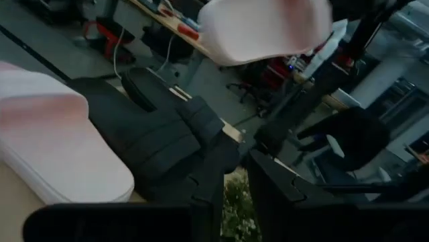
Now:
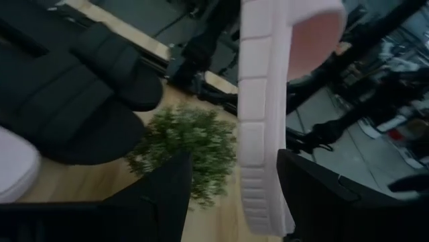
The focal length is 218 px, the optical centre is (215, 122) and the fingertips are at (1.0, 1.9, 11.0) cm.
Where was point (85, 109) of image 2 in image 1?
[177, 154]
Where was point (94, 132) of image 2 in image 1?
[177, 178]
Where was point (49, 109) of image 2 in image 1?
[152, 147]
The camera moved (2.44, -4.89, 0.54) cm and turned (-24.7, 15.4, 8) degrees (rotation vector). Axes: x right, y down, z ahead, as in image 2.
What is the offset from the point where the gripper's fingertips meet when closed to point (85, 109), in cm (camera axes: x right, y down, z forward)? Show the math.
In image 1: (177, 154)
Lens distortion: small
With the camera's turn undone = (177, 154) rotated by (24.7, -15.4, -8) degrees = (108, 67)
Disparity in y = 67 - 109 = -42 px
Pixels from centre = 67 - 122 = -55 px
Depth = (focal length * move down - pixels from centre * move ahead) / disparity = (218 * (-4.89) - (-55) * 0.54) / (-42) = (-1066.02 - (-29.7)) / (-42) = -1036.32 / (-42) = 24.7 cm
Right of the camera ~ -14.9 cm
Down from the camera ~ -1.6 cm
From the fingertips = (right, down, depth) - fingertips = (-14.9, -1.6, 24.7) - (1.0, 1.9, 11.0) = (-15.9, -3.5, 13.7) cm
Would the fingertips close on that exact spot? no
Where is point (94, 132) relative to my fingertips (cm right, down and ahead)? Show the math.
In image 1: (177, 178)
Lens distortion: small
With the camera's turn undone = (177, 178) rotated by (24.7, -15.4, -8) degrees = (115, 92)
Disparity in y = 92 - 132 = -40 px
Pixels from centre = 92 - 122 = -30 px
Depth = (focal length * move down - pixels from centre * move ahead) / disparity = (218 * (-4.89) - (-30) * 0.54) / (-40) = (-1066.02 - (-16.2)) / (-40) = -1049.82 / (-40) = 26.2 cm
Right of the camera ~ -14.8 cm
Down from the camera ~ 1.2 cm
From the fingertips = (right, down, depth) - fingertips = (-14.8, 1.2, 26.2) - (1.0, 1.9, 11.0) = (-15.8, -0.7, 15.2) cm
Would the fingertips close on that exact spot? no
